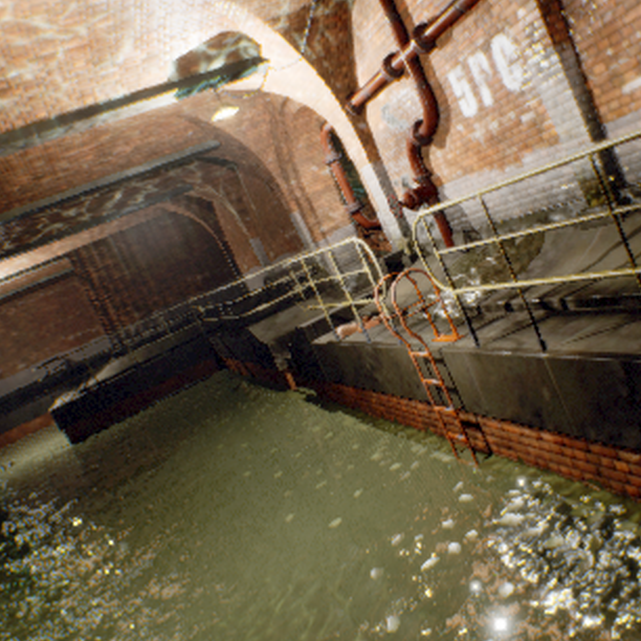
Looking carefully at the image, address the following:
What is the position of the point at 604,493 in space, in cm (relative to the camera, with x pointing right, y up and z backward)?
(221, -132, -503)

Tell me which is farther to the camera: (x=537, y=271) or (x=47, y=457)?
(x=47, y=457)

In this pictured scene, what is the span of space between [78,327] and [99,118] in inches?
983

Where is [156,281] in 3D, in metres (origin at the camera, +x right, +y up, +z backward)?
(-5.60, 1.47, -24.52)

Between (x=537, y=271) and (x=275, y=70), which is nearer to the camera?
(x=537, y=271)

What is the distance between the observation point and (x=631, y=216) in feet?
20.2

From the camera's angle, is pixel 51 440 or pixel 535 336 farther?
pixel 51 440

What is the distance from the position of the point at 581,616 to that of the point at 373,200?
7431 millimetres

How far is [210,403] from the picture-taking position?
74.7ft

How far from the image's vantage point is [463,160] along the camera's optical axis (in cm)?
878

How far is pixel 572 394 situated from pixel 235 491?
18527 millimetres

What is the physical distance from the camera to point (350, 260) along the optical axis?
50.5 feet

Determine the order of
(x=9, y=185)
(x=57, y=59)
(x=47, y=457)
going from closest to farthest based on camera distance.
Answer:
(x=57, y=59) < (x=9, y=185) < (x=47, y=457)

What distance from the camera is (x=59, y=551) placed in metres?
26.2

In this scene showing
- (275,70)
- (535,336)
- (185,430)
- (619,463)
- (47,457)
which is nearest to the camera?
(619,463)

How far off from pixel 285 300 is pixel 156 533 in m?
8.53

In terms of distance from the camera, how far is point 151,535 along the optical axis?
850 inches

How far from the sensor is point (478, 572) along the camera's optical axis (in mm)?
8704

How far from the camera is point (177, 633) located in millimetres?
15933

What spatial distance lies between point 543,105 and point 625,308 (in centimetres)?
297

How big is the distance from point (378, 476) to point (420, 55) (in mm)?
6578

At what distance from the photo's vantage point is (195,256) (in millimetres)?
24891

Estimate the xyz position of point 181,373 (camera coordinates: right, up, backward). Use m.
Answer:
(-4.30, -1.62, -22.52)
